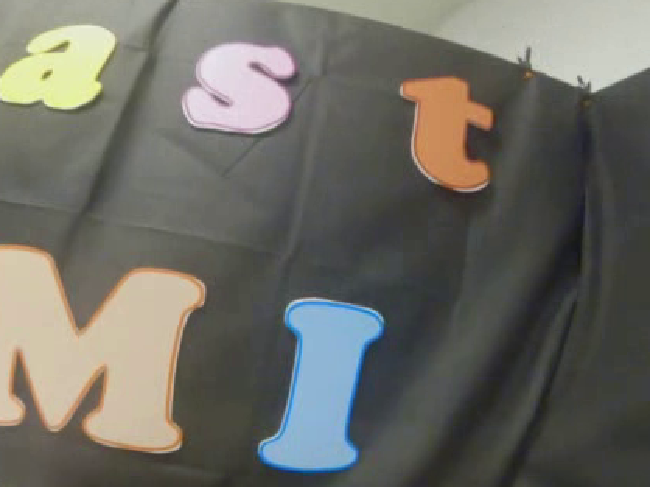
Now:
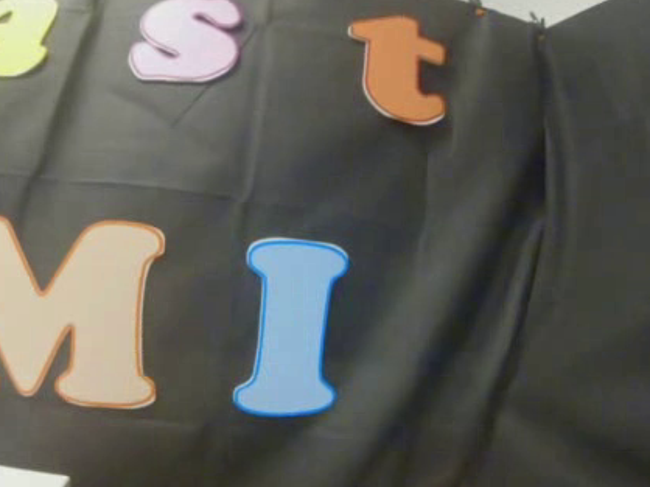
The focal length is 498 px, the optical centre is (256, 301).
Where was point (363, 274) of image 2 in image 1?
[397, 338]
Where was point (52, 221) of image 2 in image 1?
[95, 262]
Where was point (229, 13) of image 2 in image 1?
[284, 64]
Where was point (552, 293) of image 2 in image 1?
[579, 363]
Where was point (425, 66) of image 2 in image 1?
[473, 131]
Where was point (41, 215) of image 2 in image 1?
[85, 254]
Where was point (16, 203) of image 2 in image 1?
[61, 239]
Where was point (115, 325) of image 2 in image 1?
[149, 371]
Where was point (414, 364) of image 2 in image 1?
[438, 428]
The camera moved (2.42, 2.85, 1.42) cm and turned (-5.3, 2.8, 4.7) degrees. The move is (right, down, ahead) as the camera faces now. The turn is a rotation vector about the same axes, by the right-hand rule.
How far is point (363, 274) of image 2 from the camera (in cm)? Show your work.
Match in image 1: (397, 338)
Lens distortion: small
With the camera's turn undone = (397, 338) rotated by (5.3, -2.8, -4.7) degrees = (372, 281)
Parallax in x = 372 − 363 = 9 px, too small to triangulate
Depth ≈ 92.5 cm
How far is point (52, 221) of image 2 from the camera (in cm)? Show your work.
Match in image 1: (95, 262)
Lens distortion: too large to triangulate
Depth ≈ 82.9 cm
